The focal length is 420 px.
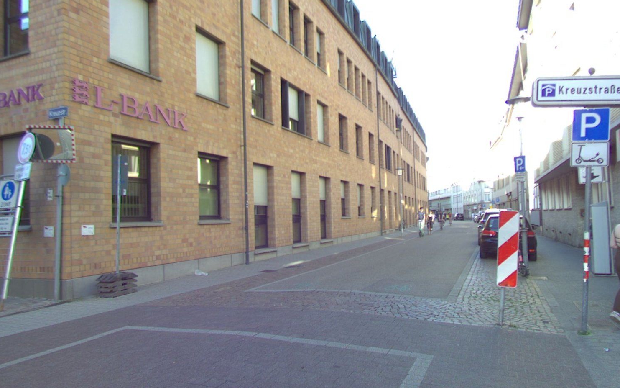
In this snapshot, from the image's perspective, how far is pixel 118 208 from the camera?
9280 mm

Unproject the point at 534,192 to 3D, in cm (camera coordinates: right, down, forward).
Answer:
(1549, -9, 2828)

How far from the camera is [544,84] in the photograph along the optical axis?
533cm

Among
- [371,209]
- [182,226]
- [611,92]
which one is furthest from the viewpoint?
[371,209]

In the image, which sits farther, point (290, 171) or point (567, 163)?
point (290, 171)

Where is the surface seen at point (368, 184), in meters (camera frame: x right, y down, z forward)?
(3.97, -0.65, 28.34)

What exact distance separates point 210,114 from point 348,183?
1294 cm

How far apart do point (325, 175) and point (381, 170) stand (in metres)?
12.1

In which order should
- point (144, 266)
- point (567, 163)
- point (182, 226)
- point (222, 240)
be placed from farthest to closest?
point (567, 163)
point (222, 240)
point (182, 226)
point (144, 266)

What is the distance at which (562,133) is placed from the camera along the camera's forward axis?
45.3 ft

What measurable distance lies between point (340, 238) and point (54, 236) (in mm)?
15728

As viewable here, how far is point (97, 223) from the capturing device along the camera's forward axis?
30.9 feet

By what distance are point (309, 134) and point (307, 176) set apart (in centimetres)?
214

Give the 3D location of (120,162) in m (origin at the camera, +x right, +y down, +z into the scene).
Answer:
(-4.16, -0.68, 9.36)

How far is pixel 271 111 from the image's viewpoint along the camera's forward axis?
55.2ft

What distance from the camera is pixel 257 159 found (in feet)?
51.1

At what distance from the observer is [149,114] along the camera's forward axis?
10.9m

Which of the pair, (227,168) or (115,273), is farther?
(227,168)

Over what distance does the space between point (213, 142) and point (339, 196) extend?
1113 cm

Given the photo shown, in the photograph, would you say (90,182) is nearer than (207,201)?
Yes

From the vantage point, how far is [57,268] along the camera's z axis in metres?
8.59

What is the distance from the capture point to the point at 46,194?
26.8 feet

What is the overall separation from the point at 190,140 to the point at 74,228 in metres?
4.31
